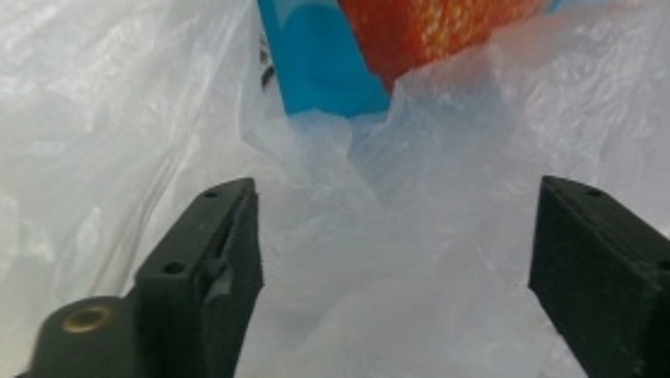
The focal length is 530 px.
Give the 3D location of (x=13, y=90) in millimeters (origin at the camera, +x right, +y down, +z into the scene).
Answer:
(-113, -35, 185)

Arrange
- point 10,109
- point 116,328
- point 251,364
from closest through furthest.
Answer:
point 116,328
point 251,364
point 10,109

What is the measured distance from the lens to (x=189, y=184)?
0.566 feet

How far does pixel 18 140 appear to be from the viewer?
179 millimetres

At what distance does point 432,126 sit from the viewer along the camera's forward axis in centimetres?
17.5

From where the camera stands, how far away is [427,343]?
0.146m

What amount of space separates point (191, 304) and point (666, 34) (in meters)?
0.188

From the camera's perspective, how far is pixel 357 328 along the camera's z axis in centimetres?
15.0

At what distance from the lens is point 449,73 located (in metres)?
0.174

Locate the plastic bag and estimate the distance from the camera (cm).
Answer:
(586, 75), 17.3 cm

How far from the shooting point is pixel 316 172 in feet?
0.568

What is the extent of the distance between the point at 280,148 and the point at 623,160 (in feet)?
0.366

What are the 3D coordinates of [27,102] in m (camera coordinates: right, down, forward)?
(-0.107, -0.030, 0.183)

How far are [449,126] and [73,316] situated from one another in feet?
0.436

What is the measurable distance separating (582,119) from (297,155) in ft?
0.311

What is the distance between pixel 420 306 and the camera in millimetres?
151

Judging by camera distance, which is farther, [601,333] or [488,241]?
[488,241]

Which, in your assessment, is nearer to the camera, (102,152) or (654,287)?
(654,287)
